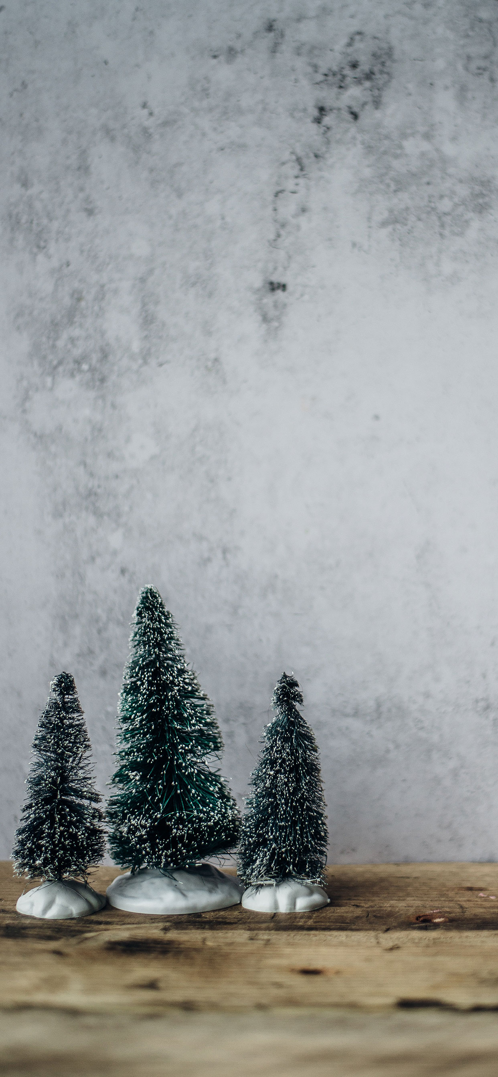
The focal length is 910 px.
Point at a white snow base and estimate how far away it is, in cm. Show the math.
Pixel: (174, 891)
Edges: (107, 893), (243, 888)
Size in the image = sqrt((243 - 107)^2 + (893 - 888)^2) = 136 px
Real size ≈ 6.0 cm
Depth = focal length * real size / size in the image = 910 * 6.0 / 136 = 40.1 cm
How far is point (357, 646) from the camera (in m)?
0.49
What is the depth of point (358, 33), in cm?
51.7
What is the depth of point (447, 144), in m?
0.51
